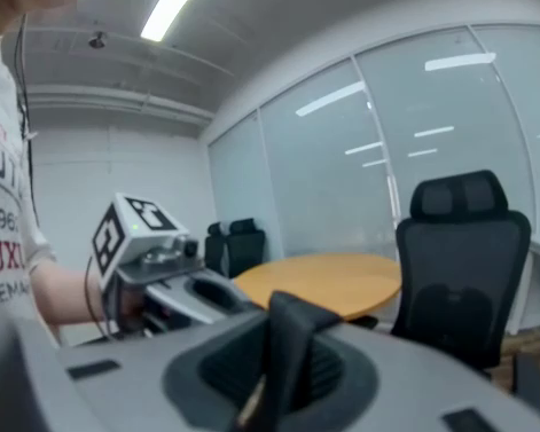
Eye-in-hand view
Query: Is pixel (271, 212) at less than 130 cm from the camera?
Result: Nope
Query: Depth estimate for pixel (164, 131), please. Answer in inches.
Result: 83.7
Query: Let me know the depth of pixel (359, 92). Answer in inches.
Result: 43.1
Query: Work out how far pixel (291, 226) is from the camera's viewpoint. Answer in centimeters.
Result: 156.9
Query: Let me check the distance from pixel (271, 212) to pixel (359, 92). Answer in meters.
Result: 1.291
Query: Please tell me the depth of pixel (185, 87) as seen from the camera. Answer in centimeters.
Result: 222.6
